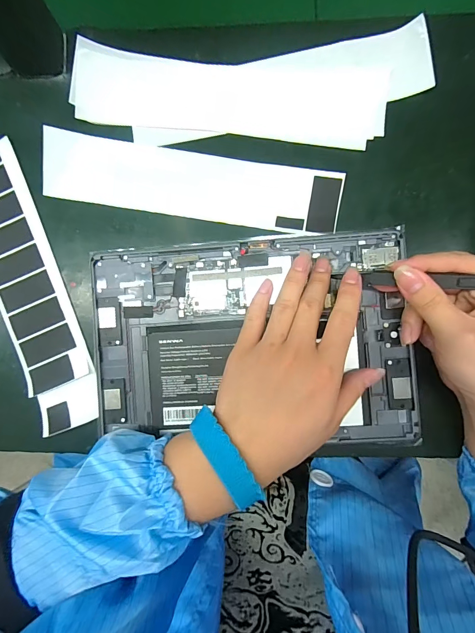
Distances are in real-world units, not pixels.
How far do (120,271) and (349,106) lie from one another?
247mm

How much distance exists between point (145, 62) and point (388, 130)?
22.6 cm

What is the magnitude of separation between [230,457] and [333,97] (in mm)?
308

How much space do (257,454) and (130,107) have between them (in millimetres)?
312

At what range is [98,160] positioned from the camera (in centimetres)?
29.7

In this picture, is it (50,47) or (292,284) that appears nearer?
(292,284)

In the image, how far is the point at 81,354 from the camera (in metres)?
0.30

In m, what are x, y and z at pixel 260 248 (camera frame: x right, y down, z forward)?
(0.018, -0.056, 0.269)

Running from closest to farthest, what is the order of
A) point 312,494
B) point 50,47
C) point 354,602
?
point 354,602, point 312,494, point 50,47

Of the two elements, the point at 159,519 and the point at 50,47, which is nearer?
the point at 159,519

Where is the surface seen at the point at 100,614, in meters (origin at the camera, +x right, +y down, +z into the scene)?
(-0.074, 0.161, 0.177)

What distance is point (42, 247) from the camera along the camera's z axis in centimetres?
30.3

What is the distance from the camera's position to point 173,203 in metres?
0.30

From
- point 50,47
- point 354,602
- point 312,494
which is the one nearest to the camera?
point 354,602

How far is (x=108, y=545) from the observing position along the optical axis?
0.615ft

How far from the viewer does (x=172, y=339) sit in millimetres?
271

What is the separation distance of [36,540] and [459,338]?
289mm

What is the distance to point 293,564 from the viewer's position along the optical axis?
0.815 feet

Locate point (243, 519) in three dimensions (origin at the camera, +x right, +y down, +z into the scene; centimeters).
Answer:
(0.5, 17.1, 27.6)

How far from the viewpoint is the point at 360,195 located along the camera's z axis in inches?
11.40

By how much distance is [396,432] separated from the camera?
0.26 m

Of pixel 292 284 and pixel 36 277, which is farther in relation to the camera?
pixel 36 277

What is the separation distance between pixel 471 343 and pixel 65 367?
31.9cm
